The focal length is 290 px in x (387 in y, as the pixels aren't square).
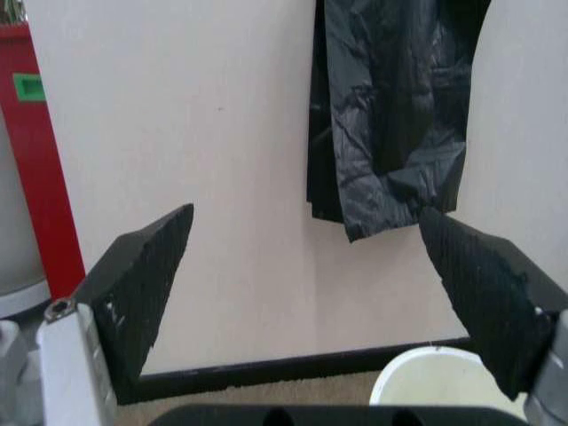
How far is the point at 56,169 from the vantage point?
0.617 metres

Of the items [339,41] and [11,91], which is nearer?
[339,41]

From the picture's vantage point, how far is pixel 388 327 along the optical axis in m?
0.709

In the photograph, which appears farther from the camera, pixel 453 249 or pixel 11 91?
pixel 11 91

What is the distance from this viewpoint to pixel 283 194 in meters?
0.562

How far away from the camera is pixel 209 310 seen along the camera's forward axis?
620mm

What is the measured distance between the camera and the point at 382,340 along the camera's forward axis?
0.720m

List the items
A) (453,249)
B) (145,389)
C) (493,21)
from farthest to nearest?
(145,389) → (493,21) → (453,249)

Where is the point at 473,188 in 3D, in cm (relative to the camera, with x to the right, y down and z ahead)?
(41.1, -4.6, 61.6)

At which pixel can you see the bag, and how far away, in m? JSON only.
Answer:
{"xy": [390, 114], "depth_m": 0.456}

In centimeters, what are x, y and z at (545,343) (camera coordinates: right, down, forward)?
(6.7, 2.4, 7.3)

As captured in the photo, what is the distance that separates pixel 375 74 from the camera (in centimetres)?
43.6

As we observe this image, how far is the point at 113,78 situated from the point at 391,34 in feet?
1.456

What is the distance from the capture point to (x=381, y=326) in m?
0.704

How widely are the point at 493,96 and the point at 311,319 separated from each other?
20.04 inches

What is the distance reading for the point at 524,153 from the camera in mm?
607

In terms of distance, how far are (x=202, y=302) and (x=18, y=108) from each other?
0.480 m

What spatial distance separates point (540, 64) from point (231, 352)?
77.9 centimetres
